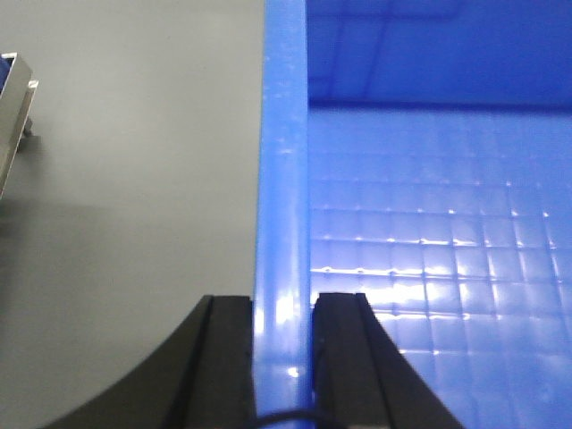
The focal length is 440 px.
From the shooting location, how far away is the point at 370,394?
0.07m

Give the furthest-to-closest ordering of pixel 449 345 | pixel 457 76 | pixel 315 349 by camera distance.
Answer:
pixel 457 76, pixel 449 345, pixel 315 349

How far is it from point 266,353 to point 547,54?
1.063ft

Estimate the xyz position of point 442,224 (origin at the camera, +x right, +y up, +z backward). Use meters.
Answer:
(0.112, -0.019, -0.297)

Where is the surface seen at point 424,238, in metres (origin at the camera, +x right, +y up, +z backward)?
(0.097, -0.027, -0.290)

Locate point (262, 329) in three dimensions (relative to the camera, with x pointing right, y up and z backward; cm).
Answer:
(-0.3, -3.1, -10.4)

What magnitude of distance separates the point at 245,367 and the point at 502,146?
0.30 meters

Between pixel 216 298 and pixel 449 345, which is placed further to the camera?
pixel 449 345

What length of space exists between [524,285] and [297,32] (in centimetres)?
22.7

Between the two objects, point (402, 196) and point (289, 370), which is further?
point (402, 196)

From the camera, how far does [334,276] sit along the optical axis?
27.7 cm

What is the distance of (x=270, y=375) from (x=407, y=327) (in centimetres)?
17.1

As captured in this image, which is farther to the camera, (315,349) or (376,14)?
(376,14)

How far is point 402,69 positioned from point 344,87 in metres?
0.04

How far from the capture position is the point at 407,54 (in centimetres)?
31.6

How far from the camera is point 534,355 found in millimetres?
273

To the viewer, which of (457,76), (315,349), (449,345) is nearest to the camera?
(315,349)

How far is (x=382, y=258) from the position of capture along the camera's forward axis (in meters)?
0.28

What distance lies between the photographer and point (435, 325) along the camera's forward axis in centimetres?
26.1

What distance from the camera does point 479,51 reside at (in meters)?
0.31

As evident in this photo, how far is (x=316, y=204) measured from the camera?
1.065 ft

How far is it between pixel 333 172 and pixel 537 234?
0.476ft

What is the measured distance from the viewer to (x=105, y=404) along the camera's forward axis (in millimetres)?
68
